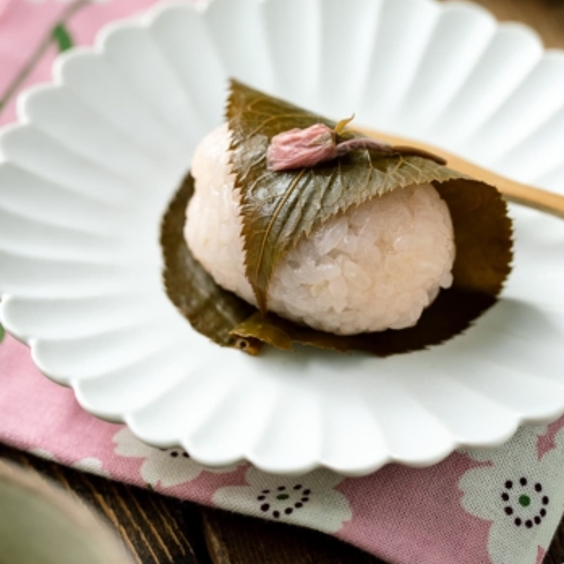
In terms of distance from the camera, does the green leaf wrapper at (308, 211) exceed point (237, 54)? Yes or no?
No.
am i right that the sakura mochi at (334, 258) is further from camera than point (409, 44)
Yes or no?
No.
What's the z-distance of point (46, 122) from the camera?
I'd say 16.7 in.
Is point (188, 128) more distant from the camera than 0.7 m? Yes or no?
No.
